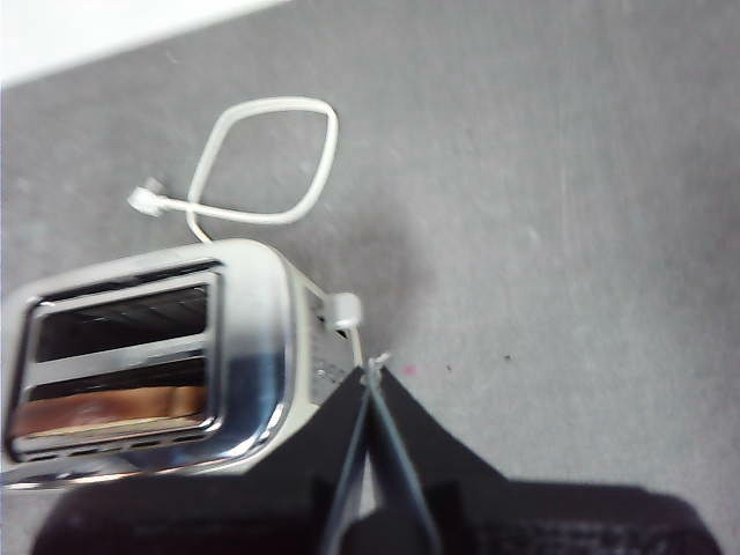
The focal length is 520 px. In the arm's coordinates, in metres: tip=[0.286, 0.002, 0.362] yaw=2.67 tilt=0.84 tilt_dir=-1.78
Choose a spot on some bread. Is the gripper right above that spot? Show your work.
Bread: at (110, 412)
Going straight down, the gripper lands at: (487, 475)
Error right in the picture ≈ -0.227 m
Error up in the picture ≈ 0.028 m
Picture right, in the arm's axes = (cos(yaw), sin(yaw)) = (cos(2.67), sin(2.67)) = (-0.891, 0.454)
Picture up, in the arm's axes = (-sin(yaw), cos(yaw)) = (-0.454, -0.891)
Move = error right * picture right + error up * picture up = -0.227 * (-0.891, 0.454) + 0.028 * (-0.454, -0.891) = (0.190, -0.128) m
Target = tip + move = (0.286, 0.002) + (0.190, -0.128) = (0.476, -0.126) m
Distance to move = sqrt(0.190^2 + (-0.128)^2) = 0.229 m
Lined up (within 0.02 m)? 0.229 >= 0.02, so no
